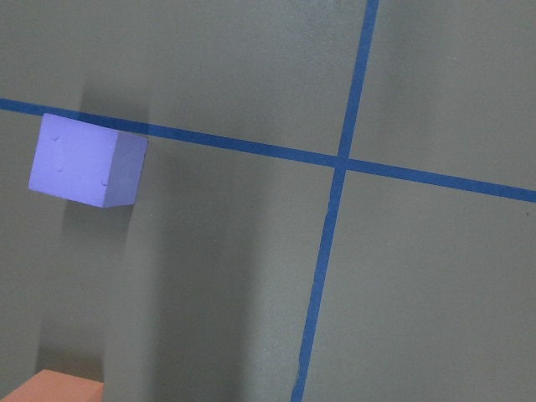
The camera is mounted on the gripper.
Operator: i wonder if the blue block is wider than 30 millimeters
Robot: yes
